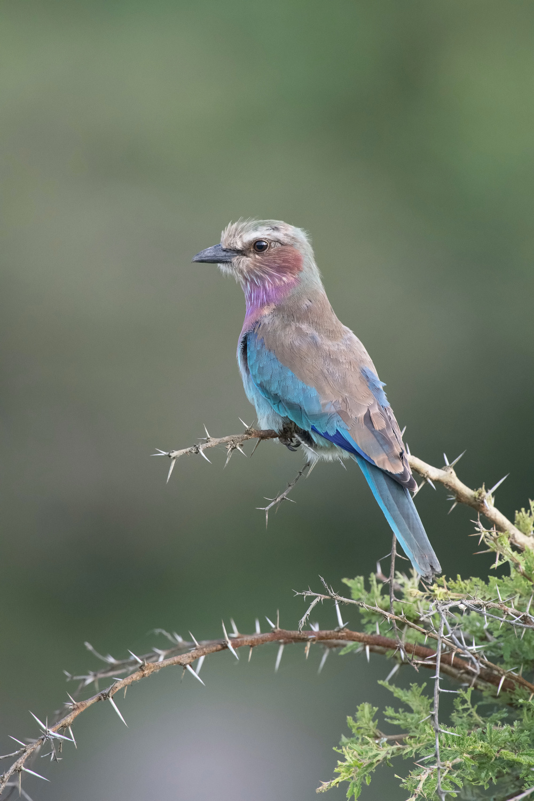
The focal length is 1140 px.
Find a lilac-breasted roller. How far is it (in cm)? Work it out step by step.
Pixel: (315, 369)
Opposite edges: (234, 222), (431, 576)
Span in pixels = √((431 − 234)² + (576 − 222)²) = 405 px
Real span ≈ 29.0 cm
Depth = focal length × real span / span in pixels = 1140 × 29.0 / 405 = 81.6 cm
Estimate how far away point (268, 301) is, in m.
0.90
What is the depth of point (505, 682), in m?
0.65
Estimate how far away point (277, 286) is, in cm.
90.4
